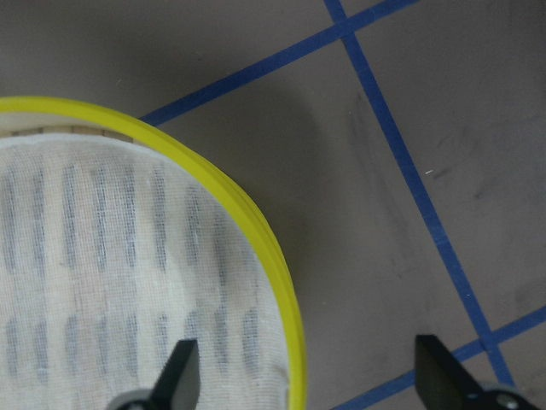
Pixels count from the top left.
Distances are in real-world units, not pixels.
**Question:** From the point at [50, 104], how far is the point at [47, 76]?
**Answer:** approximately 5.8 inches

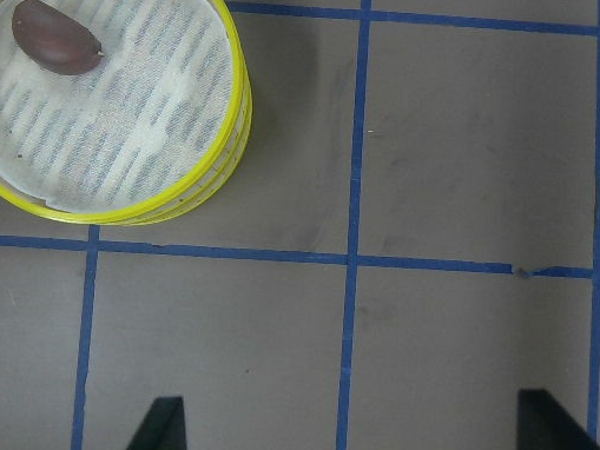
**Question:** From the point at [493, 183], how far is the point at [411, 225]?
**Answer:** approximately 3.5 inches

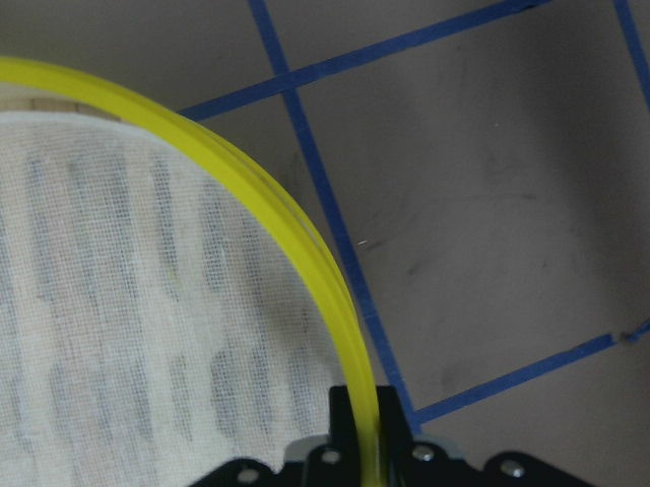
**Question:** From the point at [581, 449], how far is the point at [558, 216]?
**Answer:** approximately 6.5 inches

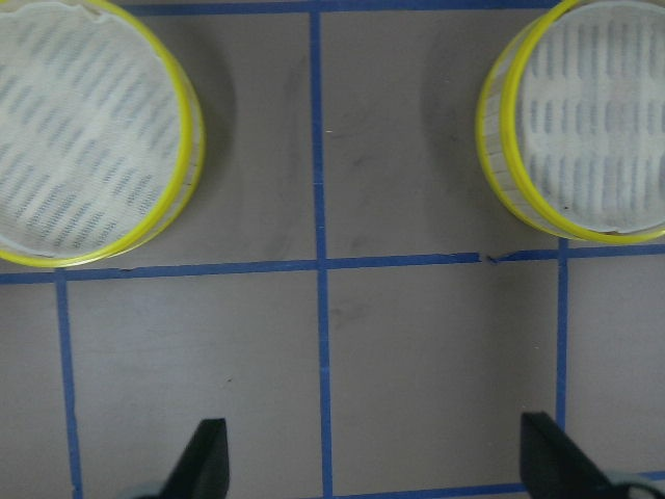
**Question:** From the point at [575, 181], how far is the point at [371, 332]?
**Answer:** approximately 9.3 inches

